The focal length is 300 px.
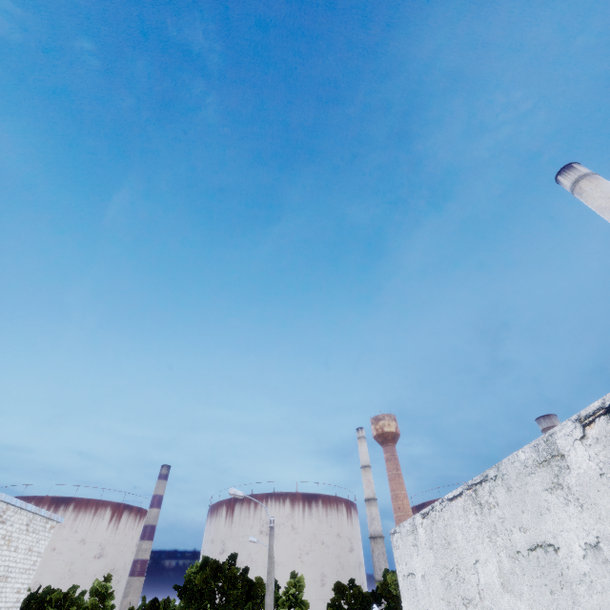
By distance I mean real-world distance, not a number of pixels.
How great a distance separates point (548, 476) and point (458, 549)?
4621 millimetres

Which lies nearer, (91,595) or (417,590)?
(417,590)

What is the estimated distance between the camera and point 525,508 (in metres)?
6.39

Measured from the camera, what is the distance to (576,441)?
5344 millimetres

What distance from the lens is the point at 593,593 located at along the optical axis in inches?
196

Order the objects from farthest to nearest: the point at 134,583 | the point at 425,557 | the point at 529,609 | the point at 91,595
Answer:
1. the point at 134,583
2. the point at 91,595
3. the point at 425,557
4. the point at 529,609

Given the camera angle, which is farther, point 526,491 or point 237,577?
point 237,577

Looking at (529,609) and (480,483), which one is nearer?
(529,609)

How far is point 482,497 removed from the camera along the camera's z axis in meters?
7.73

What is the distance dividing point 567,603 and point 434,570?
18.8 feet

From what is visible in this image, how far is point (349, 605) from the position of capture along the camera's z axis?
3750 centimetres

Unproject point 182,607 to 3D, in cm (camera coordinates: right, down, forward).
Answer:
(-1426, 3522, 3550)

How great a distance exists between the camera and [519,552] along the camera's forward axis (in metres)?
6.50

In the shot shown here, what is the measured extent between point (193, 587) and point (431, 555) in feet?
133

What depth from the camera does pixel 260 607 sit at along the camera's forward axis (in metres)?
39.4

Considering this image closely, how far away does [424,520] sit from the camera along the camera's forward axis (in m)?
10.7

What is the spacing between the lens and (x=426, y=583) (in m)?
10.5

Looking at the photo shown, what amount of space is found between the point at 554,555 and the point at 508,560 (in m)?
1.53

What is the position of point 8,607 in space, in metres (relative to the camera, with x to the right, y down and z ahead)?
(-20.40, 20.79, 20.95)

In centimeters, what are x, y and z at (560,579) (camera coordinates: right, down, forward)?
(465, 500, 555)

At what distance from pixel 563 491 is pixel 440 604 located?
7.19 m

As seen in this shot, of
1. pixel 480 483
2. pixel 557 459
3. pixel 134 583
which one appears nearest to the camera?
pixel 557 459

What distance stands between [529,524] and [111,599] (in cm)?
5253
